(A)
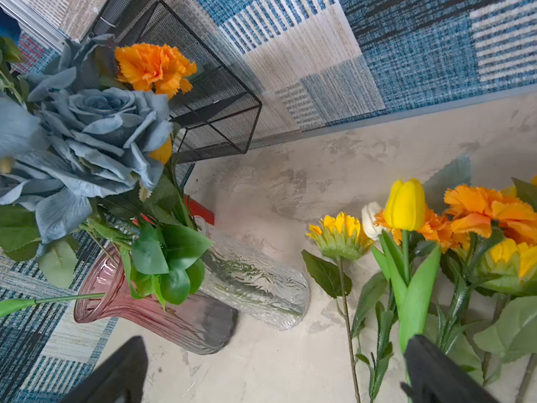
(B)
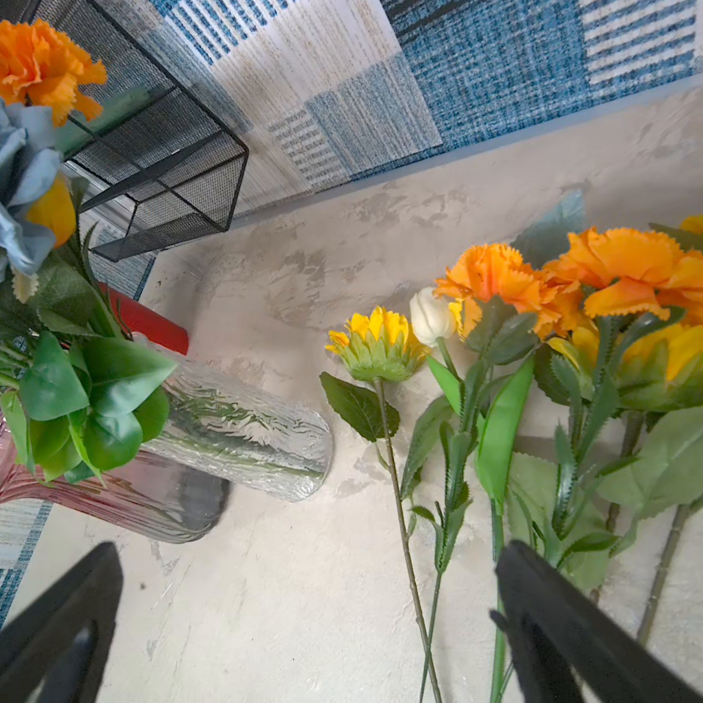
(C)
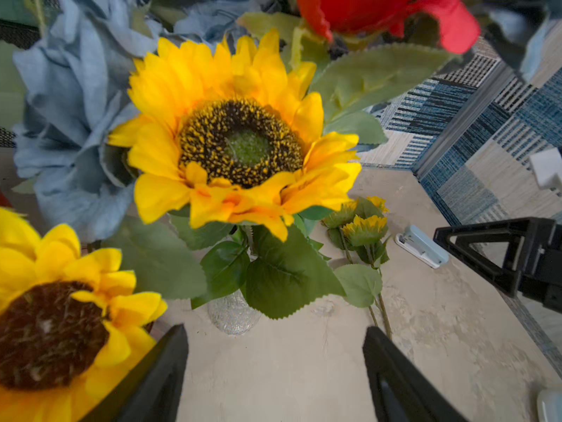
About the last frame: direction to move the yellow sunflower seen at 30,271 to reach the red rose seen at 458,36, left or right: right
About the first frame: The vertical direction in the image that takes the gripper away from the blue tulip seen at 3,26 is down.
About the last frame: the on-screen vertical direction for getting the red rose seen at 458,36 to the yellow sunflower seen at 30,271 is down
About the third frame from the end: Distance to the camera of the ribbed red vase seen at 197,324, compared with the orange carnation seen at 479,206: farther.
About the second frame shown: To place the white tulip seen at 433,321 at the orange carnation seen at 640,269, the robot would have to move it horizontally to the right in the image.
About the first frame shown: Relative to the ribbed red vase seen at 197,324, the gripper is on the right.
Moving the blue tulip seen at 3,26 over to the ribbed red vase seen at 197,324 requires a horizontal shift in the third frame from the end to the right.
